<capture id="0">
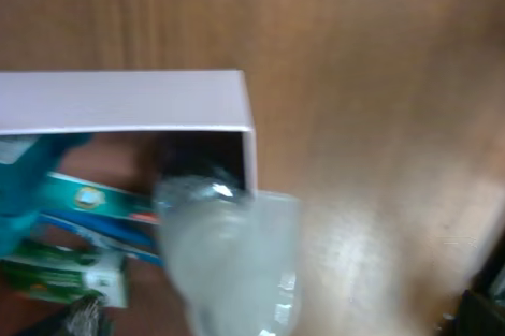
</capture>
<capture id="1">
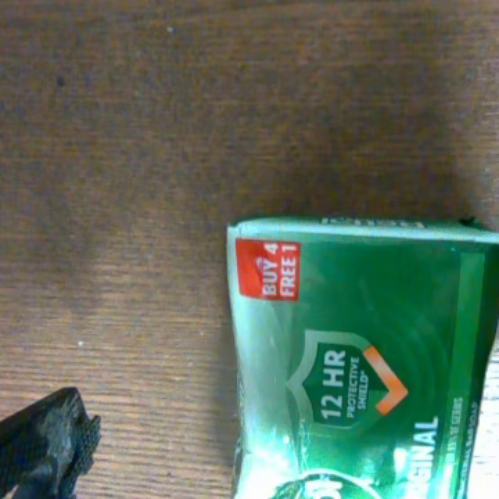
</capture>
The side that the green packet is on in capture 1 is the right.
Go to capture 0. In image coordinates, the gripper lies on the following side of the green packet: right.
